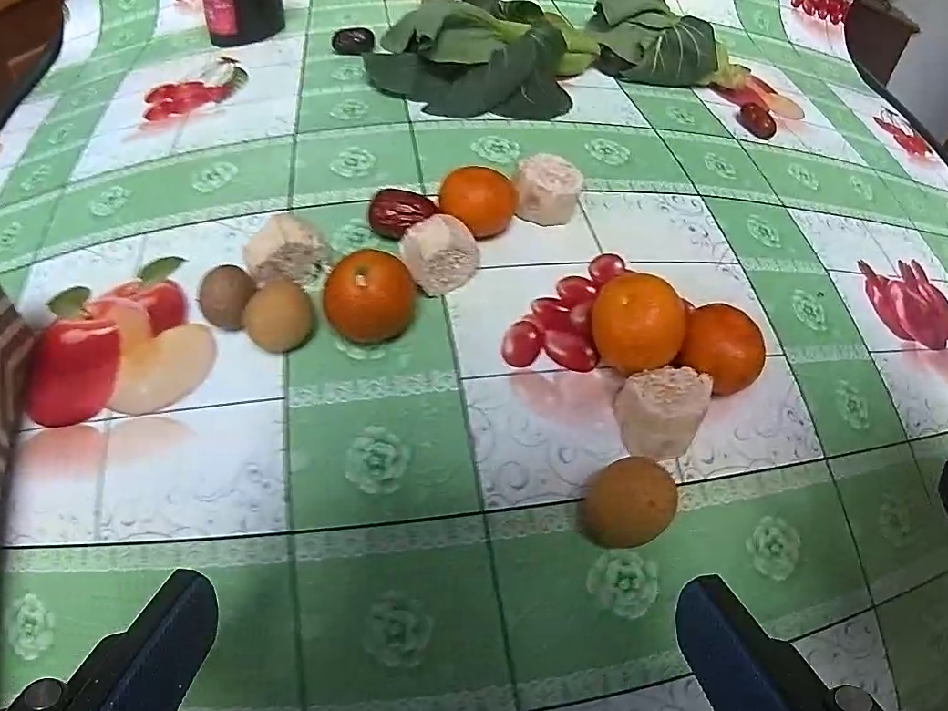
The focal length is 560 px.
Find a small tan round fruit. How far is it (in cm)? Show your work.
Position in the image: (632, 497)
Opposite edges: (630, 456), (630, 548)
Size in pixels = 548 - 456 = 92 px
True size ≈ 2.6 cm
Distance = focal length * true size / size in pixels = 560 * 2.6 / 92 = 15.8 cm
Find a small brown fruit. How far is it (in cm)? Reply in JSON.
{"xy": [226, 287], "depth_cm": 17.9}
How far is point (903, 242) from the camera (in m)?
0.251
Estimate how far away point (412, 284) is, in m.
0.181
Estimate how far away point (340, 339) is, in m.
0.194
